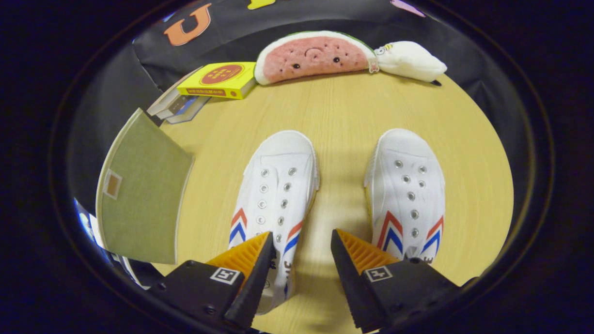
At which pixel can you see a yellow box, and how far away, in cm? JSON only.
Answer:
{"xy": [222, 80], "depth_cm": 33.4}

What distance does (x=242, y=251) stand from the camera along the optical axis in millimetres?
101

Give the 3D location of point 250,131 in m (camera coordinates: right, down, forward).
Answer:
(-0.085, -0.075, 0.272)

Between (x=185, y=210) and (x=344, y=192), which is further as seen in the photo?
(x=185, y=210)

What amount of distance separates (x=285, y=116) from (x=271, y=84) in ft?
0.572

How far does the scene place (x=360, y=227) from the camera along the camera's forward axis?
143mm

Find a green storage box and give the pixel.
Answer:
[140,192]

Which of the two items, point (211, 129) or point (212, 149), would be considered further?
point (211, 129)

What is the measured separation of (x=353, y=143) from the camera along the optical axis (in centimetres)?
19.7

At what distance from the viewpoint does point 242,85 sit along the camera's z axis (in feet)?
1.054

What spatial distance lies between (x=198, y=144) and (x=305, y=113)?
25.7 cm

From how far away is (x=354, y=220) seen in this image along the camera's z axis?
14.8 cm

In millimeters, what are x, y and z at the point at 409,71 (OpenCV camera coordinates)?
(250, -251, 211)

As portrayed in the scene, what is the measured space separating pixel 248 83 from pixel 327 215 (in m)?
0.391

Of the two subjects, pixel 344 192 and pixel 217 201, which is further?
pixel 217 201

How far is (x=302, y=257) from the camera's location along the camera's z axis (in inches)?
5.58

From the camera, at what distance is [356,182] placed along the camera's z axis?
0.170 meters

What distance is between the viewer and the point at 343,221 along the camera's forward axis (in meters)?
0.151

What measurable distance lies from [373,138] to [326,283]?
21.7 centimetres

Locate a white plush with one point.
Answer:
(411,61)

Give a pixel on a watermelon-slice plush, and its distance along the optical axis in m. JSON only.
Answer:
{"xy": [314, 55], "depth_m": 0.245}
